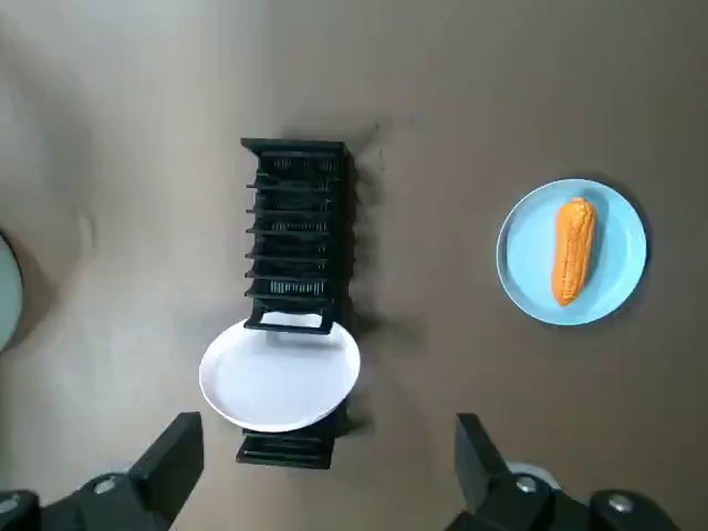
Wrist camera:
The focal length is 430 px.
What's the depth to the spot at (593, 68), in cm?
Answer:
52.7
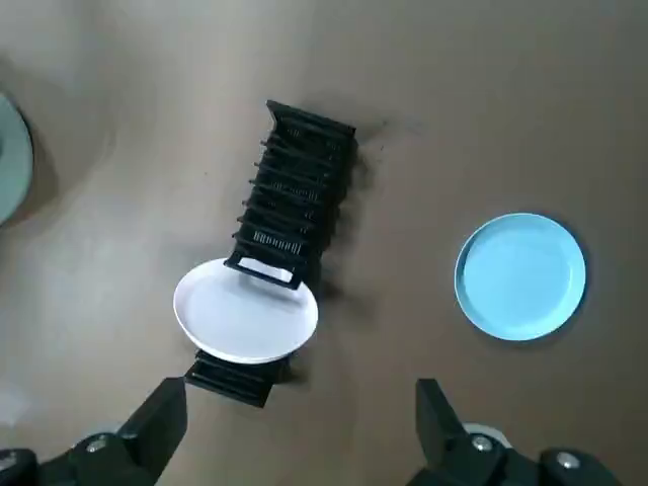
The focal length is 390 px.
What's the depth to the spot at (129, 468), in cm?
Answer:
8.2
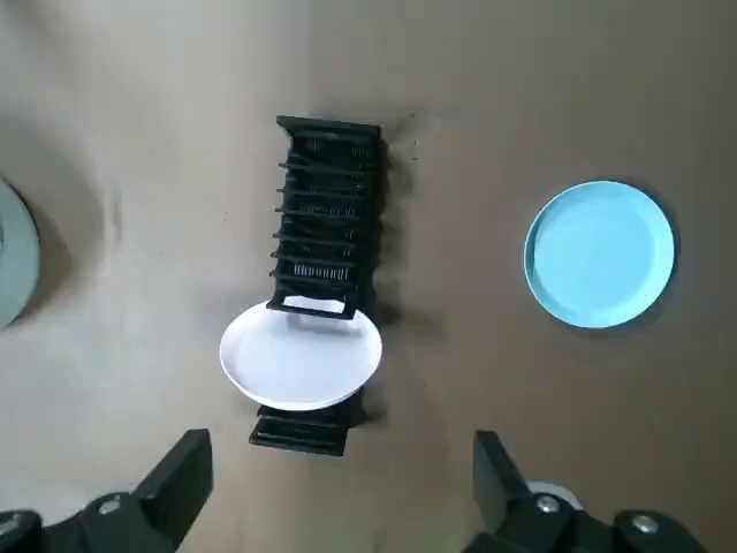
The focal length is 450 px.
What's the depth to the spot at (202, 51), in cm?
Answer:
57.7
